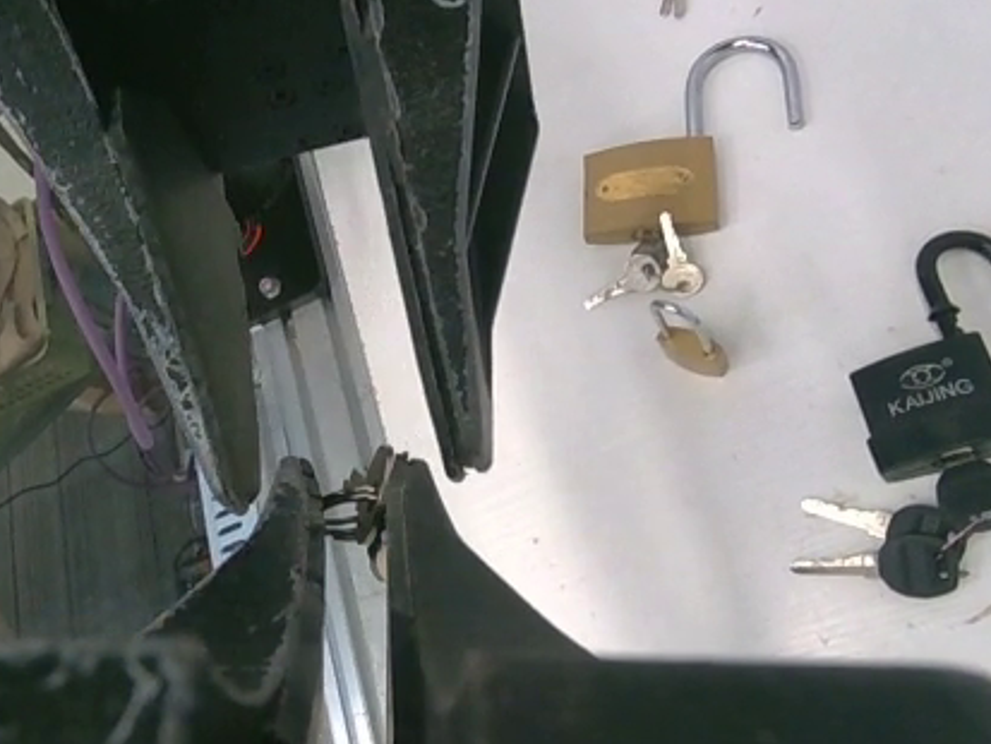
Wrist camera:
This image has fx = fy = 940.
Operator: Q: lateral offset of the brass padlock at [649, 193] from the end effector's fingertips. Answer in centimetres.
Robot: Estimate: 14.3 centimetres right.
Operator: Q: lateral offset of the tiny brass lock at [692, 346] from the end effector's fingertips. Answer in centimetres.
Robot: Estimate: 15.2 centimetres right.
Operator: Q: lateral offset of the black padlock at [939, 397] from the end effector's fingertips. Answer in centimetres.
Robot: Estimate: 23.4 centimetres right.
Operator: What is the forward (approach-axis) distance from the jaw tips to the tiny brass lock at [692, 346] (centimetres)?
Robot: Around 20.4 centimetres to go.
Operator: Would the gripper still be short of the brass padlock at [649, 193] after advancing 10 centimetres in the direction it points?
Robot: Yes
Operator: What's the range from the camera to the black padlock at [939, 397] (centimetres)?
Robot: Somewhere near 38.0 centimetres.
